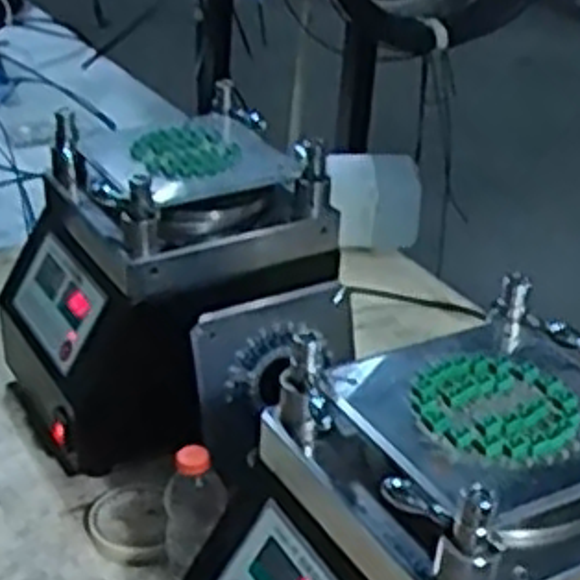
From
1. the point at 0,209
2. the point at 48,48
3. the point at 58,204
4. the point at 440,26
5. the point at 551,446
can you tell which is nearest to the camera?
the point at 551,446

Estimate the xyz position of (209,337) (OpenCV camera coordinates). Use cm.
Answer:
(-7.4, 4.4, 97.4)

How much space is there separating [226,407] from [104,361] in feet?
0.417

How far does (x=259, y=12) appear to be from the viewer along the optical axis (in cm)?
164.4

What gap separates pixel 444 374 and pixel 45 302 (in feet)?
1.696

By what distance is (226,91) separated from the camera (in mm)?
1172

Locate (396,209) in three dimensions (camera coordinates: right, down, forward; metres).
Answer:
(0.148, -0.111, 1.503)

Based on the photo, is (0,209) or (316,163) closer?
(316,163)

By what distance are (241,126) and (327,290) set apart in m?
0.210

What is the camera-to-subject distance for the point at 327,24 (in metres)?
1.724

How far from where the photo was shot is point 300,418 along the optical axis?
0.698 m

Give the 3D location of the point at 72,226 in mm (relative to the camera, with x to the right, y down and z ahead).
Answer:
(-217, -64, 1059)

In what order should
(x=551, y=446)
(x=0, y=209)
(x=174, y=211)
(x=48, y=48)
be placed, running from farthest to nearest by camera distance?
1. (x=48, y=48)
2. (x=0, y=209)
3. (x=174, y=211)
4. (x=551, y=446)

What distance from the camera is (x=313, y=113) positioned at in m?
1.860

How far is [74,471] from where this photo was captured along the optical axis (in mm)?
1021

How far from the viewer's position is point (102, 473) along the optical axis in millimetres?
1021

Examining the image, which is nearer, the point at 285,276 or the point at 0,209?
the point at 285,276

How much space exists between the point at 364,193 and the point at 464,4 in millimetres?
277

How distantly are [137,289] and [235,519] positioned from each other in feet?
0.876

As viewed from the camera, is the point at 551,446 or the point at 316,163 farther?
the point at 316,163

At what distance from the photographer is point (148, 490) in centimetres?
98.8

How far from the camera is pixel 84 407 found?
98.9cm

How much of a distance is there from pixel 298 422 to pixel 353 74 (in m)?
0.941
